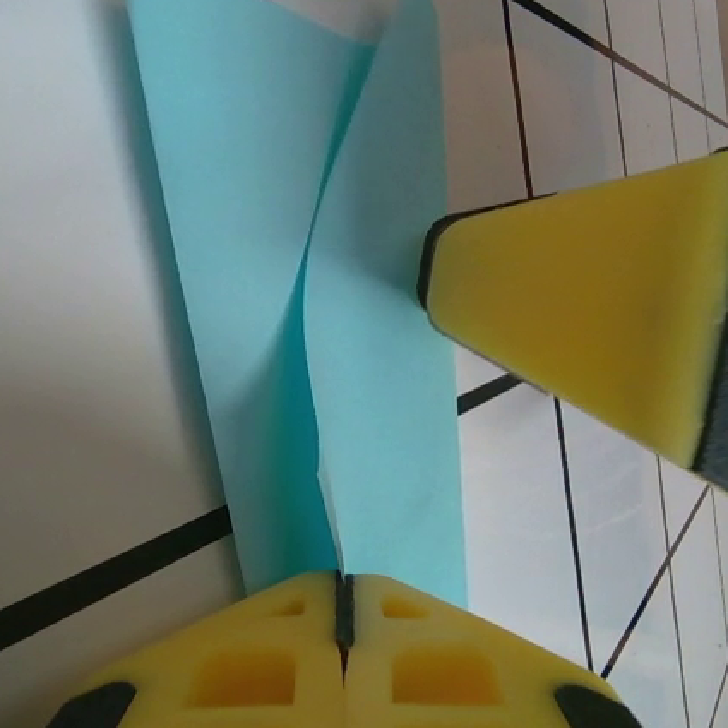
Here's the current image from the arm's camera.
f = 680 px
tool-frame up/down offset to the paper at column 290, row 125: 59 mm up.
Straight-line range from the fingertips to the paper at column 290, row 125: 72 mm.
